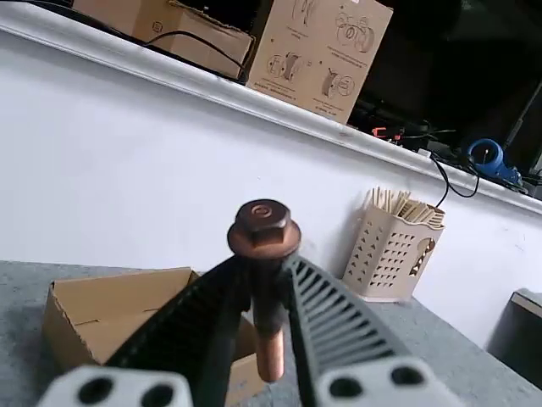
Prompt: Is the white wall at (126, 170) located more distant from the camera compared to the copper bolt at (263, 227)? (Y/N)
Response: Y

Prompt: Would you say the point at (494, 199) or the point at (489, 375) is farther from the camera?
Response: the point at (494, 199)

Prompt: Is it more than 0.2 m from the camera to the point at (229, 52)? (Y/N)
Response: Y

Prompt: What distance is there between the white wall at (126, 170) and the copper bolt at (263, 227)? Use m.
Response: about 0.386 m

